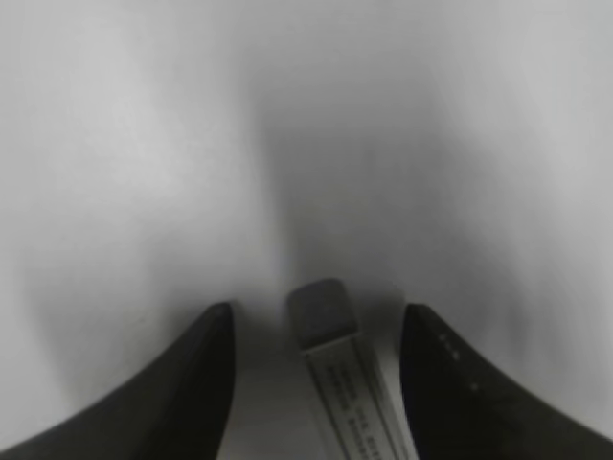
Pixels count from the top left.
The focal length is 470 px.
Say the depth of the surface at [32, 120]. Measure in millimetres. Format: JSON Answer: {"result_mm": 105}
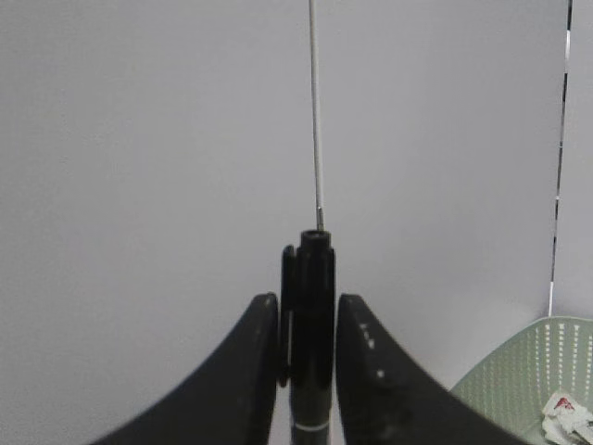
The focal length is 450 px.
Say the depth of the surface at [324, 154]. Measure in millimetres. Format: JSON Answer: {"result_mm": 298}
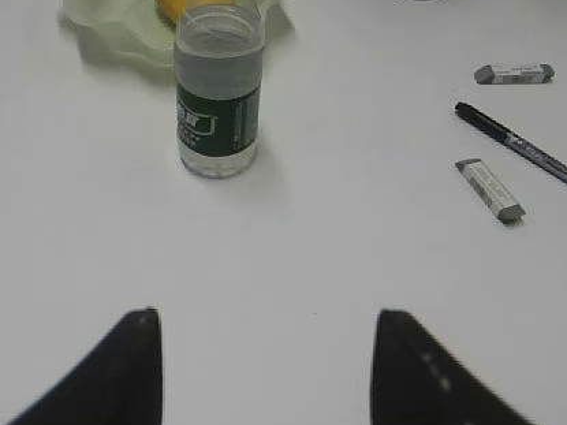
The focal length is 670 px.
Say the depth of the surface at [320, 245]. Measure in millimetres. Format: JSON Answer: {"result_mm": 450}
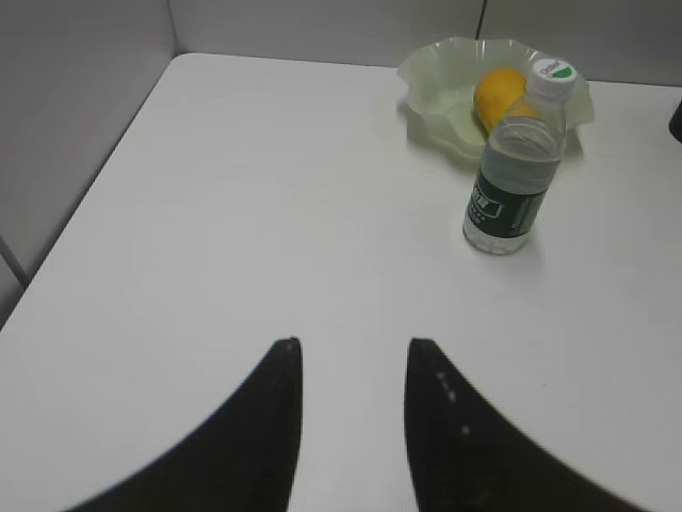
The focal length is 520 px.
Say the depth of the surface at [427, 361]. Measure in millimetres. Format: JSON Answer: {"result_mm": 104}
